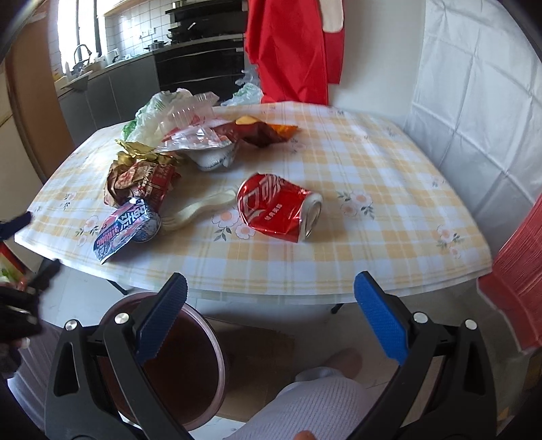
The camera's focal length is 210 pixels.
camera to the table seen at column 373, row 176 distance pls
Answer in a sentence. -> The table seen at column 373, row 176 is at a depth of 36.2 cm.
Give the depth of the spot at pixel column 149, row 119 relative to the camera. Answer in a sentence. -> Measured from the camera, the spot at pixel column 149, row 119 is 34.4 cm away.
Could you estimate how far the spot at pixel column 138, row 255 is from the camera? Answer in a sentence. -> The z-distance from the camera to the spot at pixel column 138, row 255 is 24.4 cm.
